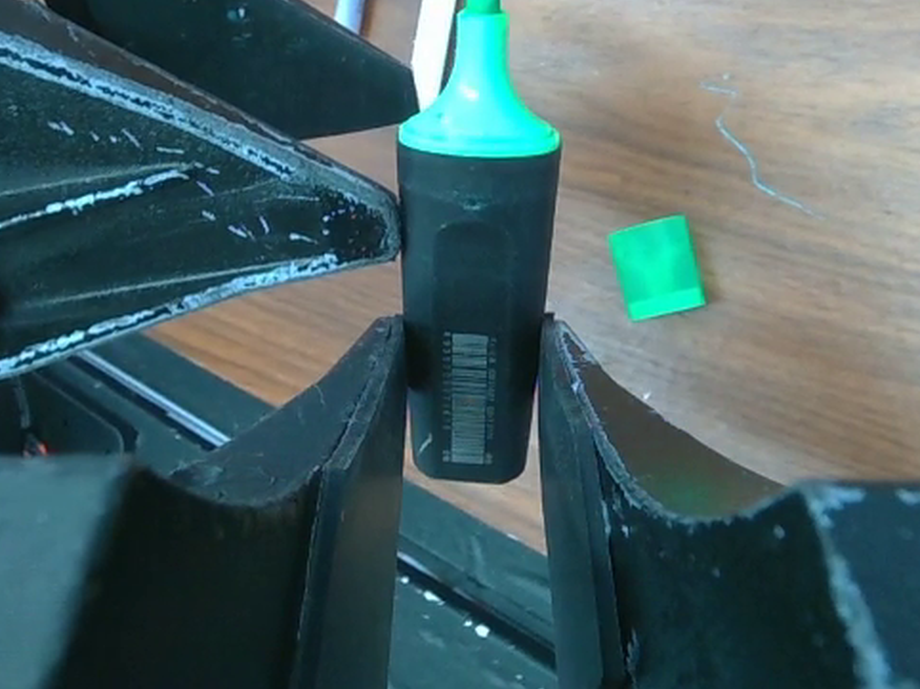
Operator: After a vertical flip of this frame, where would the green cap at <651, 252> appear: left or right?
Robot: right
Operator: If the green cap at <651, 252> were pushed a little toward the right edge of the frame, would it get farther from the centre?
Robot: yes
